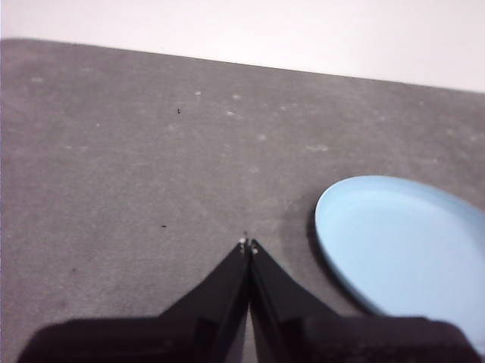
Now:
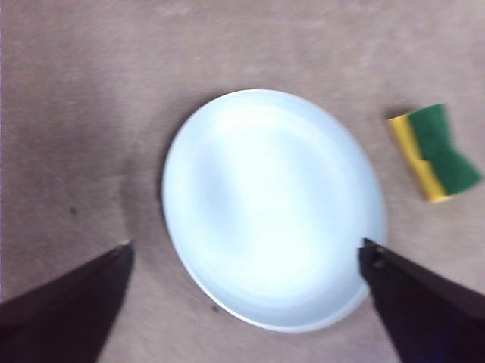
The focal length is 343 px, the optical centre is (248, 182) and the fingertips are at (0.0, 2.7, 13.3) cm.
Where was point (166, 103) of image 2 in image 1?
[313, 189]
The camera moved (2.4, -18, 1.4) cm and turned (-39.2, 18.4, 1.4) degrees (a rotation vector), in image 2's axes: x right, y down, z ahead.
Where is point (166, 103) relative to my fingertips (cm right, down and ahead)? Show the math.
Same point in image 1: (313, 189)
Lens distortion: small
Corrected for the turn = (313, 189) rotated by (39.2, -18.4, -1.4) degrees = (196, -88)
Parallax in y = -88 - 103 = -191 px
Pixels from centre = -88 - 182 = -270 px
Depth = (focal length × move down - pixels from centre × move ahead) / parallax = (343 × (-18) - (-270) × 1.4) / (-191) = (-6174 - (-378)) / (-191) = -5796 / (-191) = 30.3 cm
Right of the camera = (x - centre x) × depth / focal length = (166 - 248) × 30.3 / 343 = -7.2 cm
Down from the camera = (y - centre y) × depth / focal length = (103 - 182) × 30.3 / 343 = -7.0 cm
Offset = (right, down, depth) - fingertips = (-7.2, -7.0, 30.3) - (0.0, 2.7, 13.3) = (-7.2, -9.7, 17.0) cm
Is that point where the fingertips would close? no
